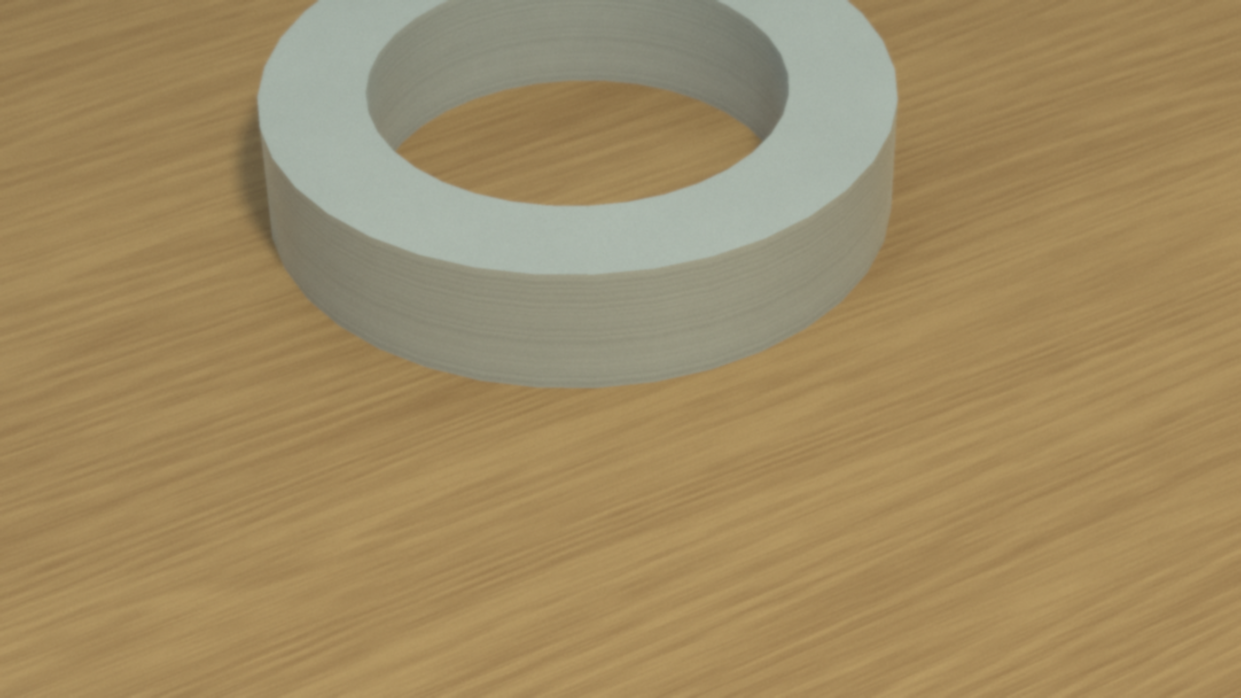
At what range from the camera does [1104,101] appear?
0.531 metres

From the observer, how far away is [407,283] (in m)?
0.460

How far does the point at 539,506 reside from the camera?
44.2 cm

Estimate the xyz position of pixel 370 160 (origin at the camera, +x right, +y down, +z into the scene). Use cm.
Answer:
(-4.3, -3.3, 47.6)

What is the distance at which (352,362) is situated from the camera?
471mm

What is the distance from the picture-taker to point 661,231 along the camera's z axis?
459 mm

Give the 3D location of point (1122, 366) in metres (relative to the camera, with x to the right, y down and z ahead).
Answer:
(0.085, 0.003, 0.468)

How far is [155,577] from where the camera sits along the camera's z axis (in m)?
0.430

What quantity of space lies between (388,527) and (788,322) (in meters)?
0.081

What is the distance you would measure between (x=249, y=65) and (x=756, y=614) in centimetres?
18.3

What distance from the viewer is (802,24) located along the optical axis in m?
0.509

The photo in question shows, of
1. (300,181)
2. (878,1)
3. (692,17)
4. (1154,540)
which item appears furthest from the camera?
(878,1)

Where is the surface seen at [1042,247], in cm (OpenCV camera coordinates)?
(7.6, -1.8, 49.5)

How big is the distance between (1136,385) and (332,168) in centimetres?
14.2

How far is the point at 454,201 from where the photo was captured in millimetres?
466

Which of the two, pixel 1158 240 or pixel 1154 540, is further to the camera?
pixel 1158 240

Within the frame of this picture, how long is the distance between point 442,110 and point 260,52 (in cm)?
4.4

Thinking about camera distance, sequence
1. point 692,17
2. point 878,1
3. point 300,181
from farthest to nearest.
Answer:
1. point 878,1
2. point 692,17
3. point 300,181

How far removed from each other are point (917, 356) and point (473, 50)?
0.114m

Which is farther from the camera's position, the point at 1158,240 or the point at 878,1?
the point at 878,1

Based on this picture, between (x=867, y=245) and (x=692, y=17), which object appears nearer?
(x=867, y=245)

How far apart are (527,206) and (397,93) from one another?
6.2cm

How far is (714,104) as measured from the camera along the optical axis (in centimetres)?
53.1
